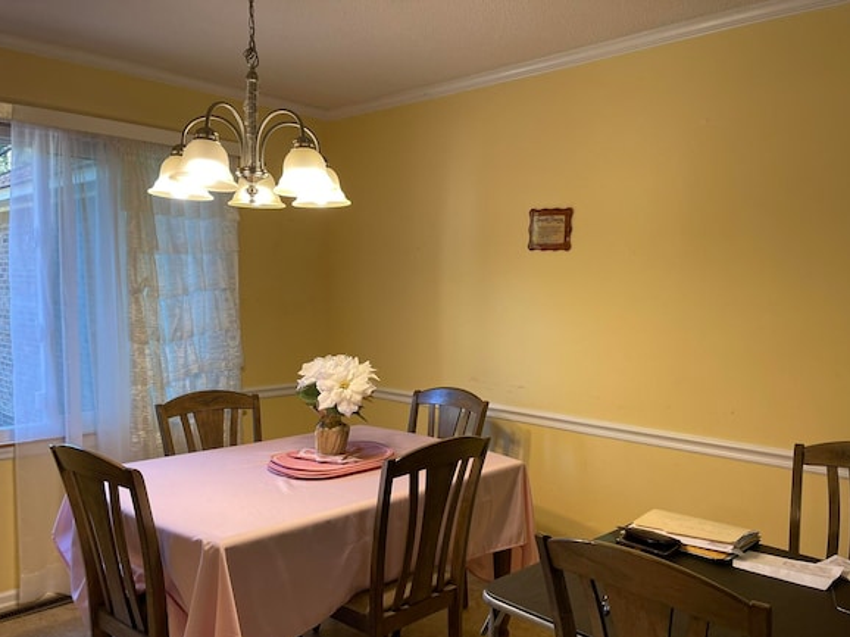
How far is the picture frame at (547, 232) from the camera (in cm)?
310.0
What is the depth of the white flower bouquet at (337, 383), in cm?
235.4
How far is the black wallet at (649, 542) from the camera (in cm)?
174.9
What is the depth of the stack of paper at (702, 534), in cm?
182.0
